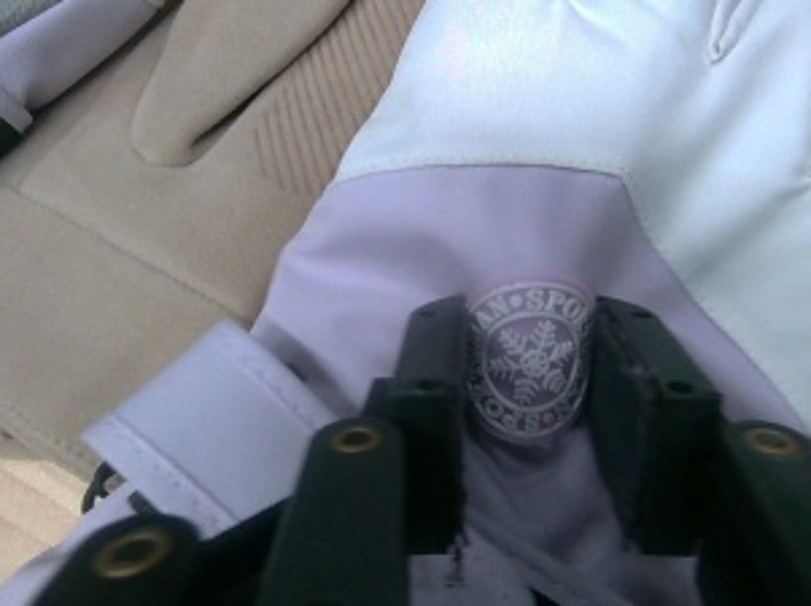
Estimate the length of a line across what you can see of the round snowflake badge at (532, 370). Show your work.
True span ~ 2.6 cm
Endpoints: (532, 284), (532, 443)
Span in the image = 443 - 284 = 159 px
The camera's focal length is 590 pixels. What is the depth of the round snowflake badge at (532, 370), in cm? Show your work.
Distance = focal length * true span / span in the image = 590 * 2.6 / 159 = 9.6 cm
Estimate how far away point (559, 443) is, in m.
0.096
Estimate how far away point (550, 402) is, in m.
0.095
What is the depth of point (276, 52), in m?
0.164
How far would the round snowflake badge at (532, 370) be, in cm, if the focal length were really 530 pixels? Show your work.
Distance = focal length * true span / span in the image = 530 * 2.6 / 159 = 8.7 cm
